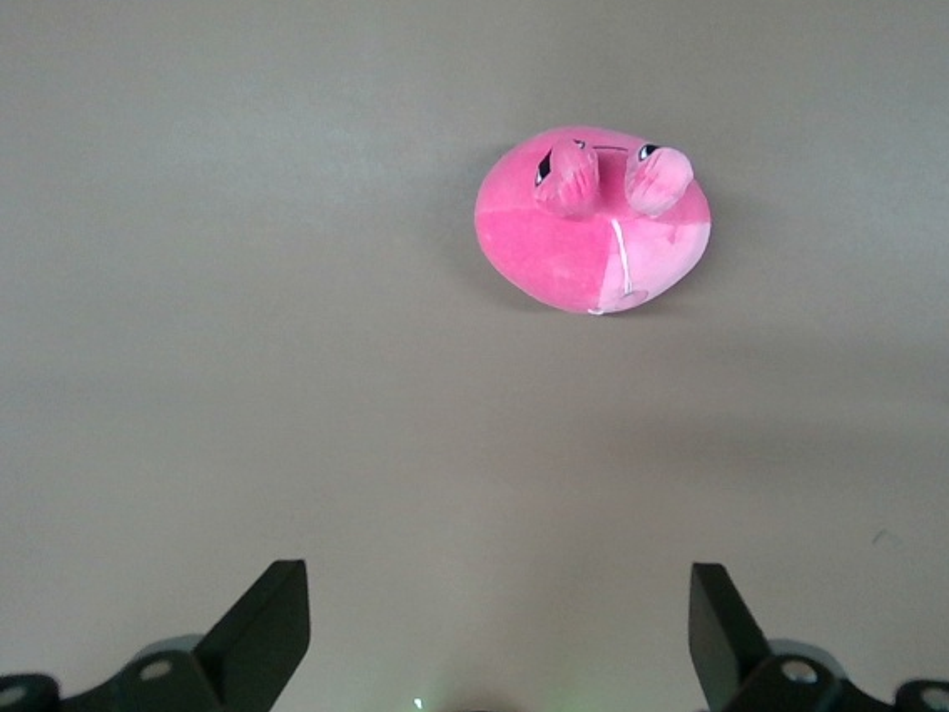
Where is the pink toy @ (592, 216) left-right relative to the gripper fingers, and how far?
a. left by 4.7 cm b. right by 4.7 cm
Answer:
b.
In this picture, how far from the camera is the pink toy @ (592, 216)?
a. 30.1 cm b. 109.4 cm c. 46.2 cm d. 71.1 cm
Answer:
c.
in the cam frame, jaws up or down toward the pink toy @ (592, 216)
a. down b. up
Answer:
b.
